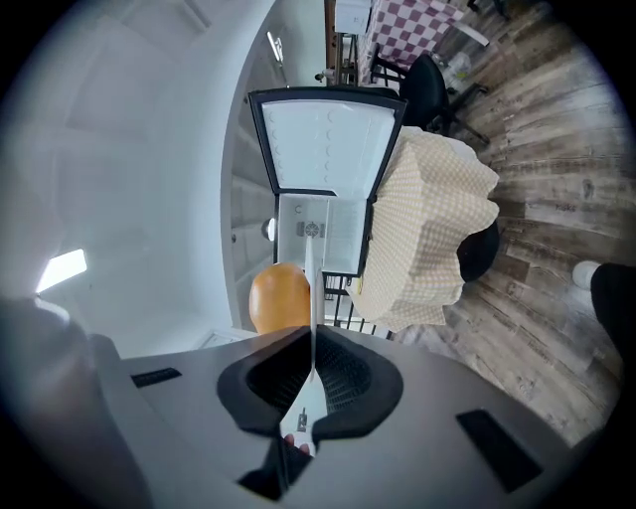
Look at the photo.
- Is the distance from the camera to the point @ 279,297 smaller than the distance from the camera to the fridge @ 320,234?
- Yes
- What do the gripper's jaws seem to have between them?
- A thin, pale object is between the jaws.
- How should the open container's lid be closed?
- Swing it shut gently by its dark edge, after making sure nothing is in the way.
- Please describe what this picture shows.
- A wide-angle view from a gripper shows an open box-like container with a white interior and dark edges, a rounded orange object, tables with checkered cloths and a wood-look floor.
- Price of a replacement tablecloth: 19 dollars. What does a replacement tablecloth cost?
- 19 dollars
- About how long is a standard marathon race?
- A marathon is about 42.2 kilometres, or 26.2 miles, long.
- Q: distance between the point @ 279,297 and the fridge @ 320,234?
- 82.7cm
